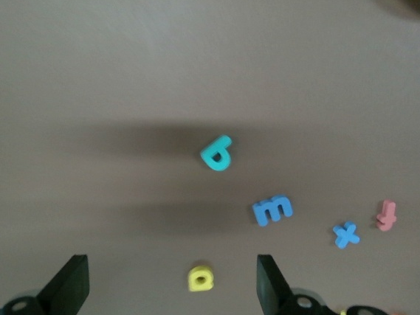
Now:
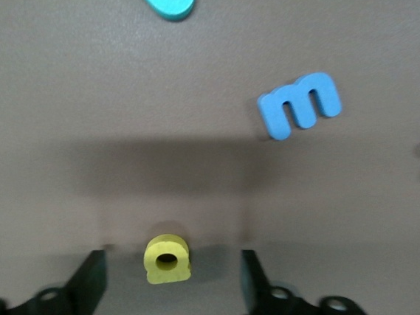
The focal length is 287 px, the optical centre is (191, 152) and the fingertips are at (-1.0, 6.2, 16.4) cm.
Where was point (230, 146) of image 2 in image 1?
[237, 226]
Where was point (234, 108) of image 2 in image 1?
[240, 208]
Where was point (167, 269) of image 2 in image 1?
[201, 284]
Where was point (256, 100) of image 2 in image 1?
[251, 206]
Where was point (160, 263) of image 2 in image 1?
[197, 281]
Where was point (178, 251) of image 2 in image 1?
[206, 275]
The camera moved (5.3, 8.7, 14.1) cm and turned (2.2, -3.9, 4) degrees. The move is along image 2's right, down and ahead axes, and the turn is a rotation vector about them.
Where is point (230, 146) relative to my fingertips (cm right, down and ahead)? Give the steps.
Same point in image 1: (237, 226)
Lens distortion: small
Without the rotation = (237, 226) rotated by (-2.2, 3.9, -4) degrees = (263, 235)
Shift in y = 235 - 146 = 89 px
Pixels from centre = 235 - 152 = 83 px
Depth = (focal length × move down - pixels from centre × move ahead) / shift = (287 × 8.7 - 83 × 14.1) / 89 = (2496.9 - 1170.3) / 89 = 1326.6 / 89 = 14.9 cm
Right of the camera = (x - centre x) × depth / focal length = (230 - 191) × 14.9 / 287 = 2.0 cm
Down from the camera = (y - centre y) × depth / focal length = (146 - 152) × 14.9 / 287 = -0.3 cm
From the fingertips = (right, down, depth) - fingertips = (2.0, -0.3, 14.9) - (-1.0, 6.2, 16.4) = (3.0, -6.5, -1.5) cm
Would closing now pinch that exact spot? no
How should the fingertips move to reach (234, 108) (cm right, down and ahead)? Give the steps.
Same point in image 1: (240, 208)
Lens distortion: small
Without the rotation = (240, 208) rotated by (-2.2, 3.9, -4) degrees = (265, 216)
Shift in y = 216 - 108 = 108 px
Pixels from centre = 216 - 152 = 64 px
Depth = (focal length × move down - pixels from centre × move ahead) / shift = (287 × 8.7 - 64 × 14.1) / 108 = (2496.9 - 902.4) / 108 = 1594.5 / 108 = 14.8 cm
Right of the camera = (x - centre x) × depth / focal length = (234 - 191) × 14.8 / 287 = 2.2 cm
Down from the camera = (y - centre y) × depth / focal length = (108 - 152) × 14.8 / 287 = -2.3 cm
From the fingertips = (right, down, depth) - fingertips = (2.2, -2.3, 14.8) - (-1.0, 6.2, 16.4) = (3.2, -8.5, -1.6) cm
Would closing now pinch that exact spot? no
